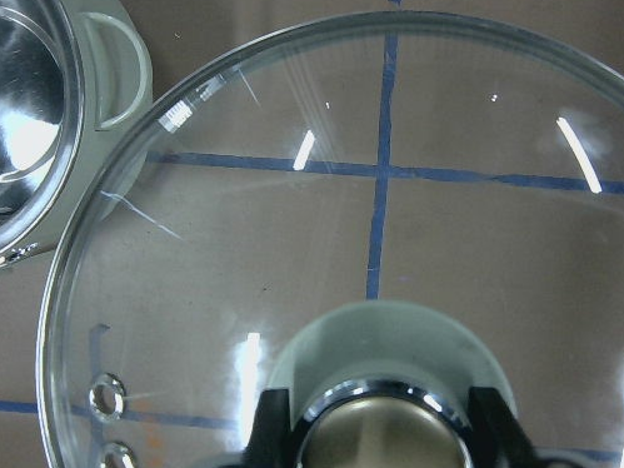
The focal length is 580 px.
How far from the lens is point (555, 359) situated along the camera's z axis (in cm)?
49.4

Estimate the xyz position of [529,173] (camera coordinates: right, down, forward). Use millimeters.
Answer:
(177, -49, 464)

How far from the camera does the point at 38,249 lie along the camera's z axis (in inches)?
16.69

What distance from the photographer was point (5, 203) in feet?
1.48

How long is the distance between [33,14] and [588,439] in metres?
0.57

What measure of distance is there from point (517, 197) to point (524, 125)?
58mm

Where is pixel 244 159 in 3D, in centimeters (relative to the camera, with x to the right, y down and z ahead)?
(-5.4, -6.0, 46.7)

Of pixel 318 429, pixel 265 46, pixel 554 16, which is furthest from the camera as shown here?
pixel 554 16

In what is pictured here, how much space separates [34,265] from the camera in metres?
0.52

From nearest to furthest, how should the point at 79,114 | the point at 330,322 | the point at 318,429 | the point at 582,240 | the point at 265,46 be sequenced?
1. the point at 318,429
2. the point at 330,322
3. the point at 265,46
4. the point at 79,114
5. the point at 582,240

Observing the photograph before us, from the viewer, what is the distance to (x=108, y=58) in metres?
0.38

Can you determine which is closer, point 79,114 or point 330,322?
point 330,322

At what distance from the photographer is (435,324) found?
0.512 feet

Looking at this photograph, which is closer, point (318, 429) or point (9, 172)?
point (318, 429)

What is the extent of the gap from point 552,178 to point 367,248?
0.528ft

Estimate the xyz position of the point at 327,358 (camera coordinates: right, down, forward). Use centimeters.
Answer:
(0.4, 3.2, 15.2)

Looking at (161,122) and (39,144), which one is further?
(39,144)

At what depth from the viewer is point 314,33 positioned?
0.629 feet

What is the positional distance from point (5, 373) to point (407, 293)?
368 mm

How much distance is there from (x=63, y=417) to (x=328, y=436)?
11.9 cm

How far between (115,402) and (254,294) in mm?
254

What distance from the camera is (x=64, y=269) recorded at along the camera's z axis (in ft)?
0.66

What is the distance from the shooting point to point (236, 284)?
1.531 feet
